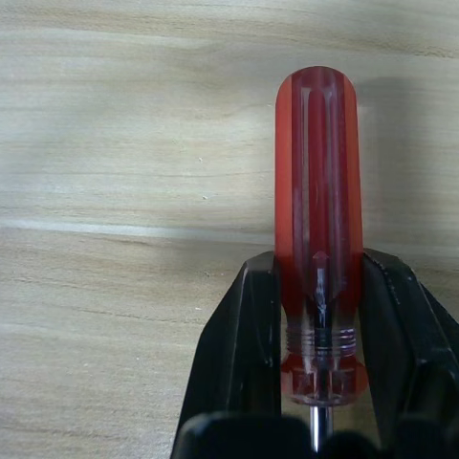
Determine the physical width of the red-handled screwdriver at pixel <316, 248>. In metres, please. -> ~0.021 metres
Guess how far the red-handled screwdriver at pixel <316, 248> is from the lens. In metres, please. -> ~0.089 metres
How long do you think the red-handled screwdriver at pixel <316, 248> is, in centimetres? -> ~9.1 centimetres
